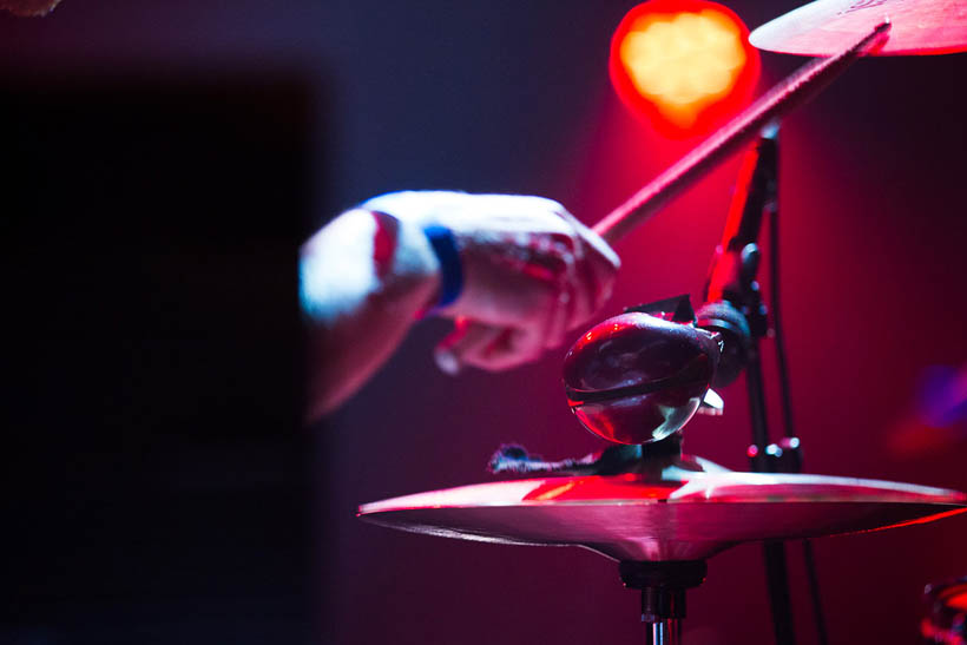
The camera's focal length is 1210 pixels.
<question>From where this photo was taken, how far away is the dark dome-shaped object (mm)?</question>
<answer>Roughly 689mm.</answer>
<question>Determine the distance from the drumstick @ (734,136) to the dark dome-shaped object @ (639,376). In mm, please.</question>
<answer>It comes to 290mm.</answer>
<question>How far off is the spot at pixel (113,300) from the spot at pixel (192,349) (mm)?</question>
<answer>It comes to 46mm.</answer>
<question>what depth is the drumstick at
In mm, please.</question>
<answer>About 903mm from the camera.</answer>
